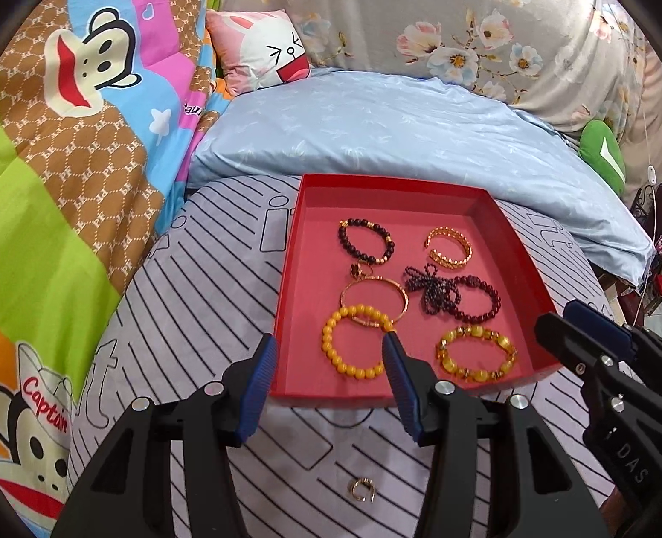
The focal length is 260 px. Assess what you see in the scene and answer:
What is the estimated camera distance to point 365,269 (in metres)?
0.26

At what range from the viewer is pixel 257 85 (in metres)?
0.65

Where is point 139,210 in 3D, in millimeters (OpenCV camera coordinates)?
(-245, -75, 265)

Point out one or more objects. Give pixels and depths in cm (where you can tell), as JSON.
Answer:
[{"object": "small gold ring", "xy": [361, 490]}, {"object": "pink cushion", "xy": [260, 52], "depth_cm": 57.4}, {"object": "red tray", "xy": [286, 291]}, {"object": "green cushion", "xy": [602, 154]}, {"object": "cartoon monkey quilt", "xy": [73, 163]}, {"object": "light blue duvet", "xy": [371, 129], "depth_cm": 43.2}]

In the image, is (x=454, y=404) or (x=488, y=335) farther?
(x=488, y=335)

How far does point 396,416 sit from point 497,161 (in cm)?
47.0

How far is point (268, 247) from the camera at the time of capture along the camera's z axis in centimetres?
27.9

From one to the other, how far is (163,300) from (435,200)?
33.7 cm

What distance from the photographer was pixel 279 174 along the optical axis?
383mm

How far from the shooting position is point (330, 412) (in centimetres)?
17.3

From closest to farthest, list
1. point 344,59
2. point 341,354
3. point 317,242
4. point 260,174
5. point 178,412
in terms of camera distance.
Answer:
point 178,412 < point 341,354 < point 317,242 < point 260,174 < point 344,59

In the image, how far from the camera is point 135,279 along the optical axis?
24.6 cm

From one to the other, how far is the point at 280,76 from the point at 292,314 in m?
0.82

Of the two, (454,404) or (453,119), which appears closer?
(454,404)

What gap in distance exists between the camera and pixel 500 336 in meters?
0.20

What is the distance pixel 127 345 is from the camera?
0.629ft

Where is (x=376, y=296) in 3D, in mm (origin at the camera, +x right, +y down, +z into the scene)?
(42, 25, 239)

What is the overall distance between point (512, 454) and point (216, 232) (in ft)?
1.07
